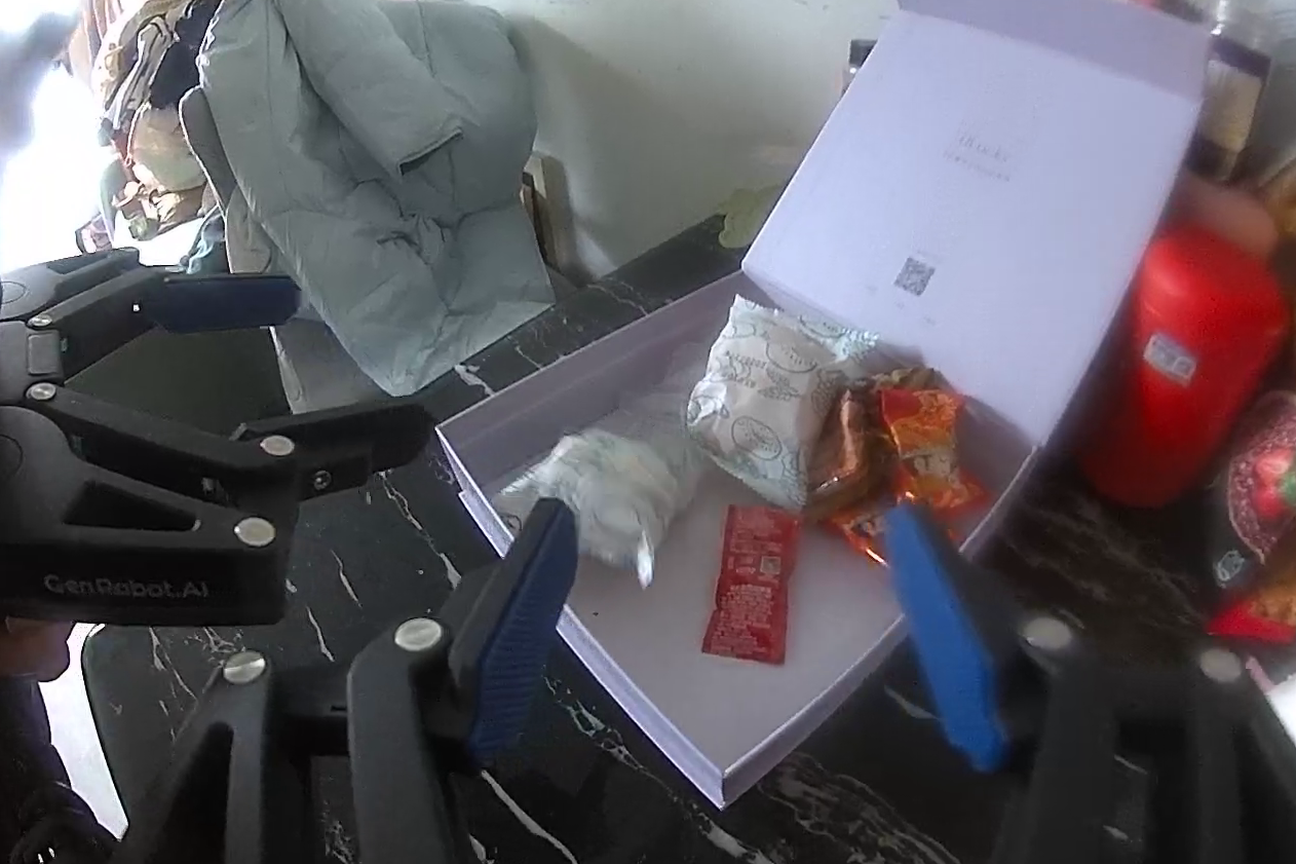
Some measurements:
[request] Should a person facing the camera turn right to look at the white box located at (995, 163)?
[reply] no
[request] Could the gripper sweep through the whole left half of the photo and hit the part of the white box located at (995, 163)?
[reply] no
